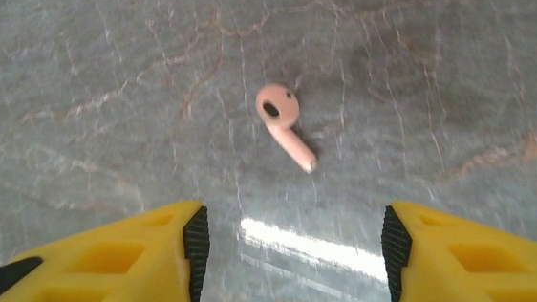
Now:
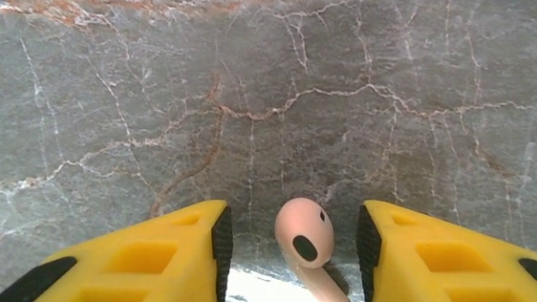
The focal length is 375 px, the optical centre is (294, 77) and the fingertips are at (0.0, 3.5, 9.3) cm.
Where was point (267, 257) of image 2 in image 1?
[260, 133]
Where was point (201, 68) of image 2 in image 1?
[204, 4]
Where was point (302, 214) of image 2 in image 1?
[271, 92]
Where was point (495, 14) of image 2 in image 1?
out of view
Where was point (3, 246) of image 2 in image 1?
[98, 139]
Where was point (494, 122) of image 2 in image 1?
[409, 17]
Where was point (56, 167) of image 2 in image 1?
[123, 84]
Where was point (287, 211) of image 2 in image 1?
[261, 90]
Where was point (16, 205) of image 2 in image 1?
[102, 112]
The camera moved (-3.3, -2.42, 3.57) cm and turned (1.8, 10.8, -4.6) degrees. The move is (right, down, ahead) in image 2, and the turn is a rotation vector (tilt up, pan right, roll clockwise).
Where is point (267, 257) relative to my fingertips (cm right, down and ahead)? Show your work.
Match in image 1: (260, 133)
Lens distortion: small
Without the rotation = (260, 133) rotated by (-1.8, -10.8, 4.6) degrees = (181, 141)
Parallax in y = 141 - 257 = -116 px
Pixels from centre = 141 - 77 = 64 px
Depth = (focal length × move down - pixels from centre × move ahead) / parallax = (375 × (-2.42) - 64 × 3.57) / (-116) = (-907.5 - 228.48) / (-116) = -1135.98 / (-116) = 9.8 cm
Right of the camera = (x - centre x) × depth / focal length = (267 - 294) × 9.8 / 375 = -0.7 cm
Down from the camera = (y - centre y) × depth / focal length = (257 - 77) × 9.8 / 375 = 4.7 cm
From the fingertips = (right, down, depth) - fingertips = (-0.7, 4.7, 9.8) - (0.0, 3.5, 9.3) = (-0.7, 1.2, 0.5) cm
Is that point where the fingertips would close? maybe
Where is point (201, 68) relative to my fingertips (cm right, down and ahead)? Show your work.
Match in image 1: (204, 4)
Lens distortion: small
Without the rotation = (204, 4) rotated by (-1.8, -10.8, 4.6) degrees = (132, 2)
Parallax in x = 132 - 201 = -69 px
Pixels from centre = 132 - 294 = -162 px
Depth = (focal length × move right - pixels from centre × move ahead) / parallax = (375 × (-3.3) - (-162) × 3.57) / (-69) = (-1237.5 - (-578.34)) / (-69) = -659.16 / (-69) = 9.6 cm
Right of the camera = (x - centre x) × depth / focal length = (201 - 294) × 9.6 / 375 = -2.4 cm
Down from the camera = (y - centre y) × depth / focal length = (68 - 77) × 9.6 / 375 = -0.2 cm
From the fingertips = (right, down, depth) - fingertips = (-2.4, -0.2, 9.6) - (0.0, 3.5, 9.3) = (-2.4, -3.7, 0.3) cm
Is that point where the fingertips would close? no
